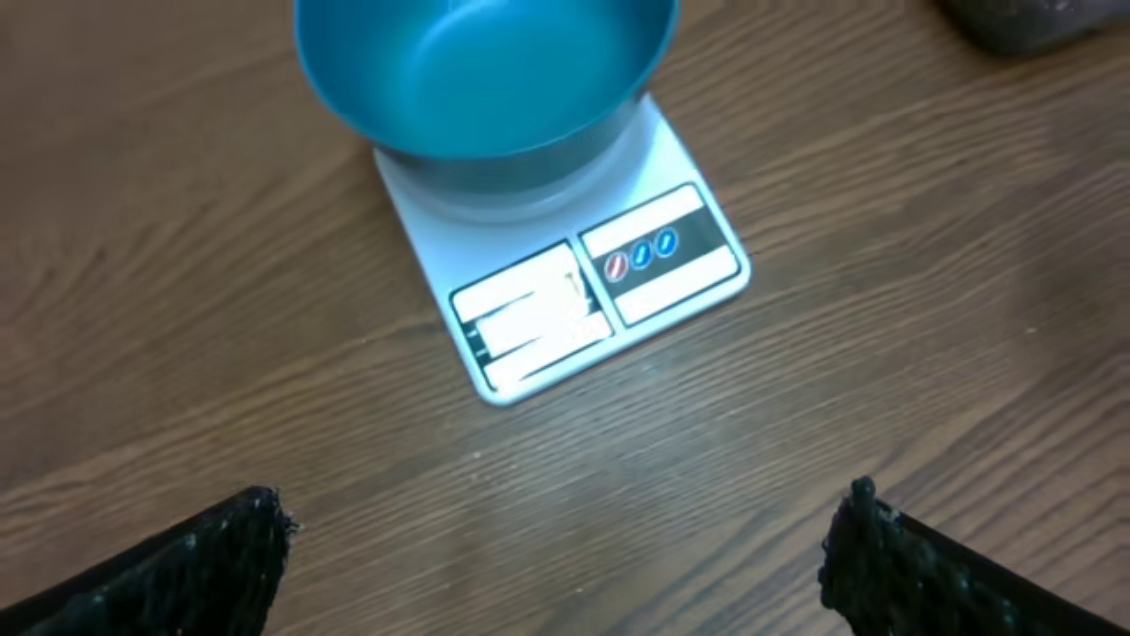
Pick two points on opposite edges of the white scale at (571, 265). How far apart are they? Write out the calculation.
Physical span: about 15.1 cm
Opposite edges: (430, 284), (693, 164)
Span in the image = sqrt((693 - 430)^2 + (284 - 164)^2) = 289 px
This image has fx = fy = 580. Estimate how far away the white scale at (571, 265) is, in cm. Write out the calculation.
Depth = focal length * physical span / span in the image = 580 * 15.1 / 289 = 30.3 cm
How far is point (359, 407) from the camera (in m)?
0.298
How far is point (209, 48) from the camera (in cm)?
37.6
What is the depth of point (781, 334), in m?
0.296
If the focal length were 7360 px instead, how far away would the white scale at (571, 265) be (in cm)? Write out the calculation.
Depth = focal length * physical span / span in the image = 7360 * 15.1 / 289 = 384.6 cm
